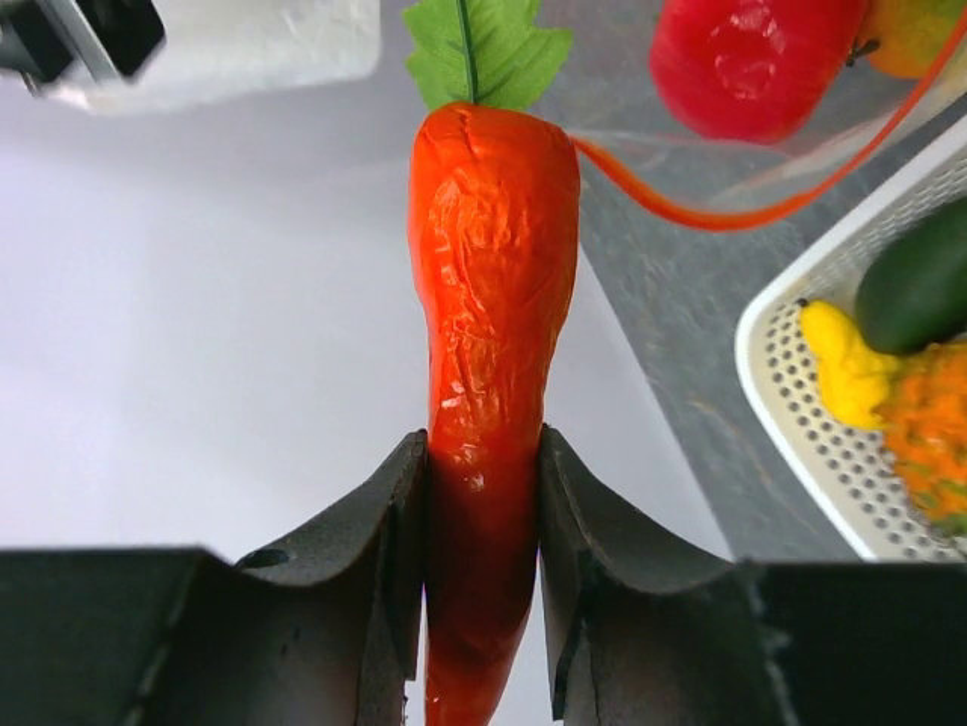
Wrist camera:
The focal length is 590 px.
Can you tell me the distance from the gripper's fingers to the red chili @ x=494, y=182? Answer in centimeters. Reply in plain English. The red chili @ x=494, y=182 lies roughly 6.3 cm from the fingertips.
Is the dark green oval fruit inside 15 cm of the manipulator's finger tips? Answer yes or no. no
